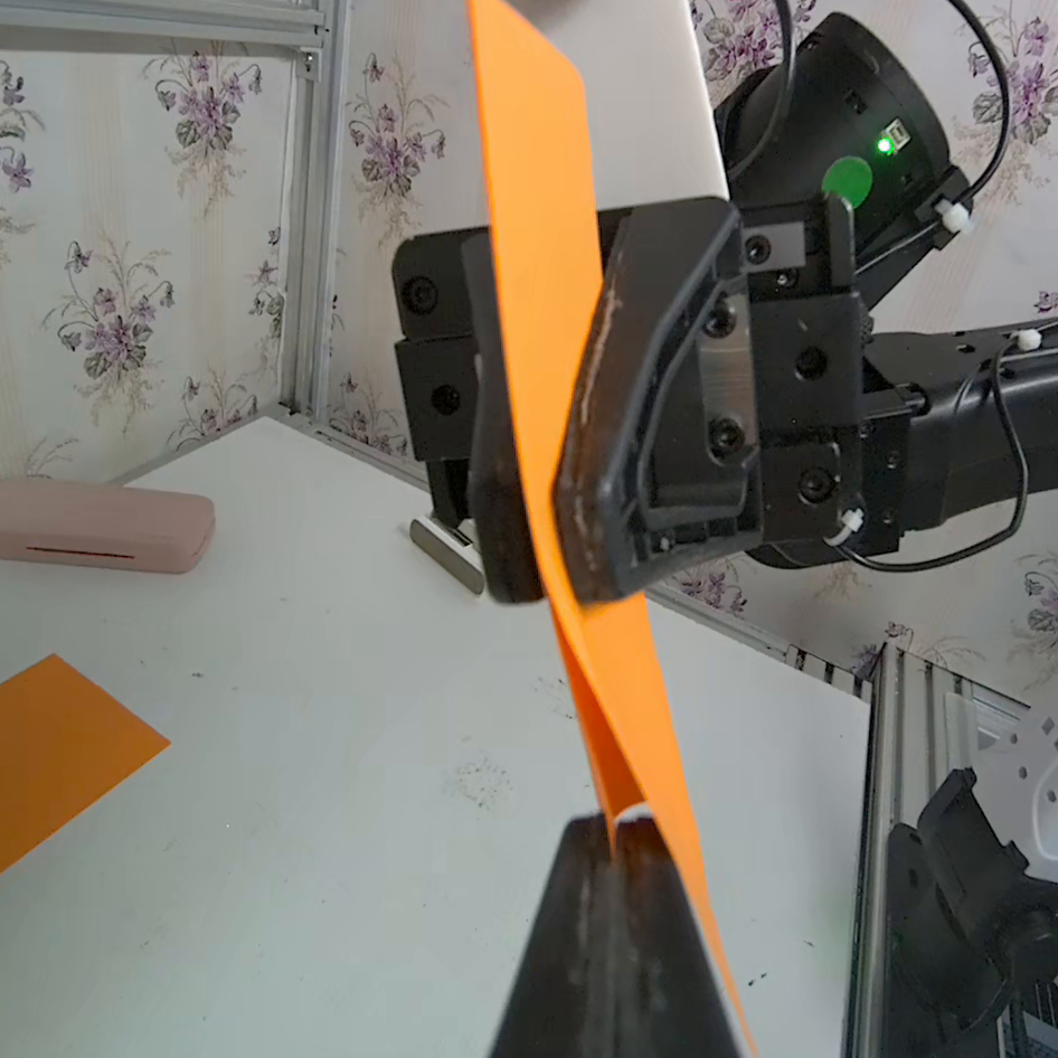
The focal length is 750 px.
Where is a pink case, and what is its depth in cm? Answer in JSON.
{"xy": [36, 521], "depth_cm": 60.0}
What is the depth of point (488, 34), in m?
0.075
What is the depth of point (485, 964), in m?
0.441
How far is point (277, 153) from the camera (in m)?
0.793
